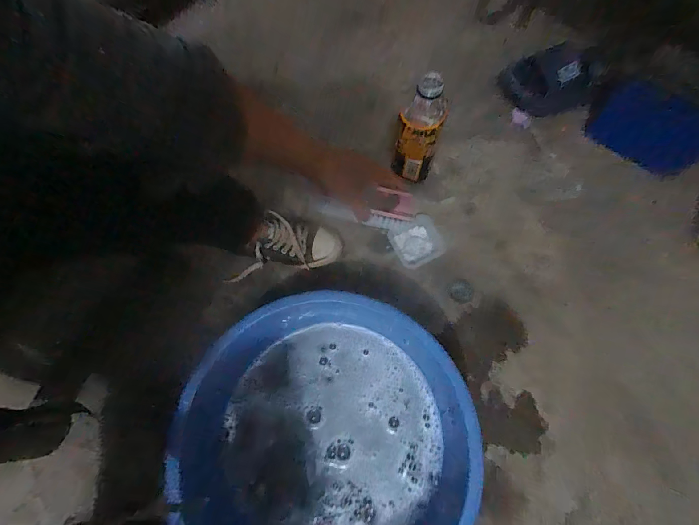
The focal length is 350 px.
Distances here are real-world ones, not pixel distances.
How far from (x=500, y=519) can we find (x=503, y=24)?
2.841 feet

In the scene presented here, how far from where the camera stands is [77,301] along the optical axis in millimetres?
575

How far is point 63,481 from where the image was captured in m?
0.551

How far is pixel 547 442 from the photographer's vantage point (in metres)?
0.549

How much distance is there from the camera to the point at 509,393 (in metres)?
0.573

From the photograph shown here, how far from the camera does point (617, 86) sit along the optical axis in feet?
2.193

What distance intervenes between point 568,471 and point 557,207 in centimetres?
45.8

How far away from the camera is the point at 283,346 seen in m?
0.560

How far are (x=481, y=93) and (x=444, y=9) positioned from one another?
18.4cm

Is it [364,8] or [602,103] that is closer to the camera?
[602,103]

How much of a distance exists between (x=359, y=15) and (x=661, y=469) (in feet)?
3.300

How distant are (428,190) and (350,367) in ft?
1.215

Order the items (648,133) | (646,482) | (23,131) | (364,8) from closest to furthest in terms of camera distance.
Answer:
(23,131) → (646,482) → (648,133) → (364,8)

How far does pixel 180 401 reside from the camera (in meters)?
0.458

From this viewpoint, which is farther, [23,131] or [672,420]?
[672,420]

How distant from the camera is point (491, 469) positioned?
54.4 cm

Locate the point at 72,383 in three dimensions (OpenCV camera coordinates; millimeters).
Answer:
(-452, 198, 575)

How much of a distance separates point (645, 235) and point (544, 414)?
1.264 feet

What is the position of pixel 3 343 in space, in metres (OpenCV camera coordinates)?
(-0.521, 0.122, 0.530)

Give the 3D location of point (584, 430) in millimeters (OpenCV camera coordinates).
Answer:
(368, 262, 551)

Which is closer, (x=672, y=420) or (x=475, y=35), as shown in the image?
(x=672, y=420)

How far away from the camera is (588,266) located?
650 millimetres

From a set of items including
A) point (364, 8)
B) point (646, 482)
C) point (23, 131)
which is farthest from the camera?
point (364, 8)
